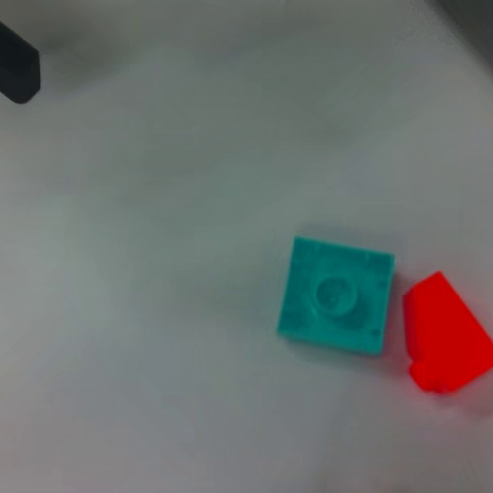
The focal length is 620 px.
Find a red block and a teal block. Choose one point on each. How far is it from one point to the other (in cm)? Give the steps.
Red block: at (450, 333), depth ≈ 19.0 cm
Teal block: at (337, 294), depth ≈ 20.3 cm
Gap across the image ≈ 3.3 cm
Depth gap = 20.3 - 19.0 = 1.3 cm
Distance = sqrt(gap across the image^2 + depth gap^2) = sqrt(3.3^2 + 1.3^2) = 3.5 cm
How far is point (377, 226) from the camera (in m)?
0.21
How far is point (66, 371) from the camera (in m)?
0.21
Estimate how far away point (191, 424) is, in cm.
20.0
